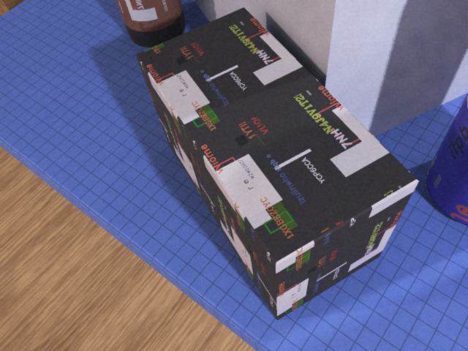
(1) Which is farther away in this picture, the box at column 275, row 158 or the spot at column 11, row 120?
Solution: The spot at column 11, row 120.
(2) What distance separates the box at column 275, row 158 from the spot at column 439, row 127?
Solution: About 5.8 in.
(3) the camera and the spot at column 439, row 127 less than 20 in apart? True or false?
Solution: True.
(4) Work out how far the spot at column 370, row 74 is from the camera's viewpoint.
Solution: About 8.2 in.
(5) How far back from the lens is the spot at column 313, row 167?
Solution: About 6.4 in.
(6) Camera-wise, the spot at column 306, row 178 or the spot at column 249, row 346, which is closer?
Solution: The spot at column 306, row 178.
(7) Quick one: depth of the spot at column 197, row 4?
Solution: About 13.7 in.
